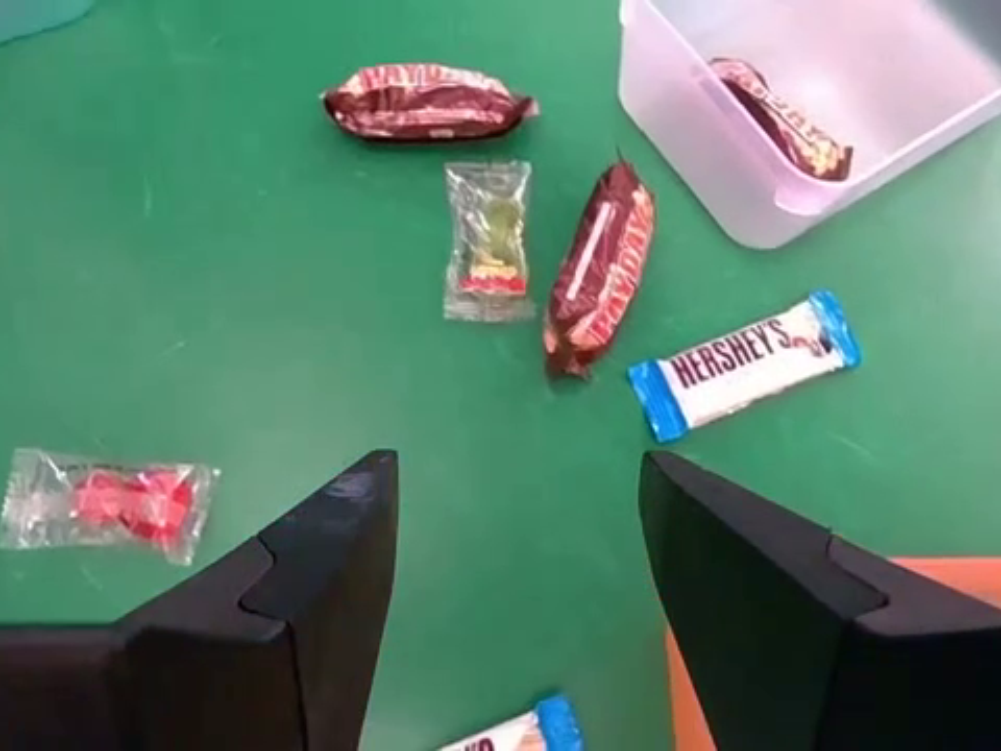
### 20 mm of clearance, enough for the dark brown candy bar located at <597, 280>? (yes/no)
No

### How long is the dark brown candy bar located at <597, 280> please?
86 mm

